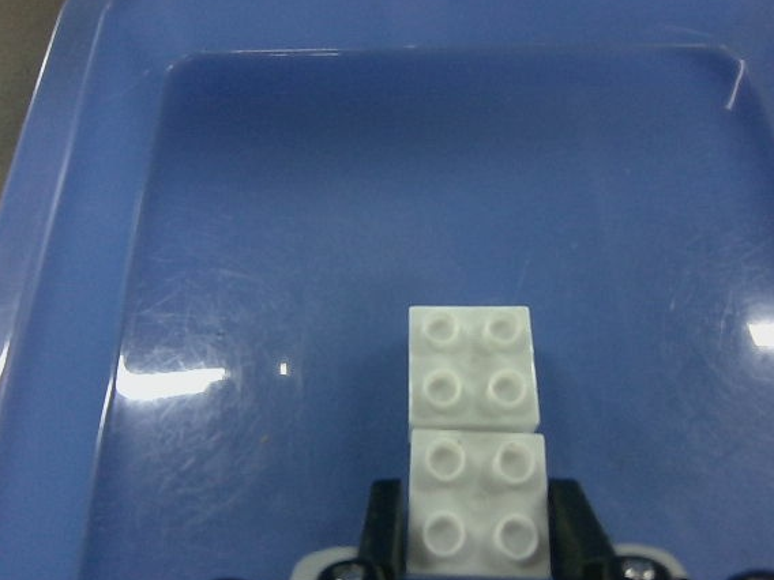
[request] How far ahead along the tool axis is the blue tray at (271, 157) from the TCP? Use a full sentence.
[reply] For the fingertips to be even with the blue tray at (271, 157), the arm must advance 2.5 inches.
[request] Tell me whether the blue tray at (271, 157) is left or right of the end effector. Use a full sentence.
[reply] Relative to the end effector, the blue tray at (271, 157) falls on the left.
[request] how far up or down should you move the gripper, in its own frame, to line up on the blue tray at (271, 157)? Use a full sentence.
[reply] In the gripper's frame, the blue tray at (271, 157)'s up/down displacement from the approach line is 3.9 inches up.
